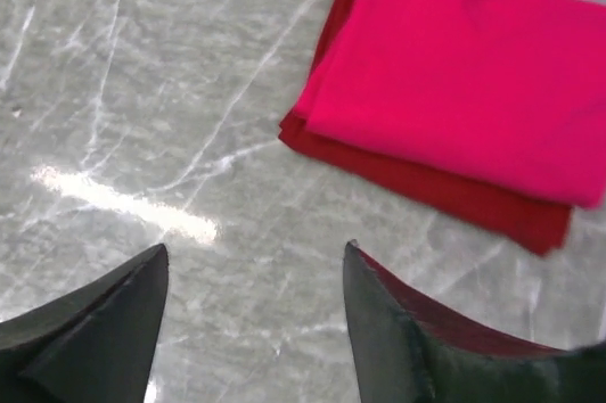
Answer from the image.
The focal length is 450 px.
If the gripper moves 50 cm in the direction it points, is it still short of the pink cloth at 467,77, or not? No.
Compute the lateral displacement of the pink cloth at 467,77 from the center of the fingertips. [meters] Looks like 0.175 m to the right.
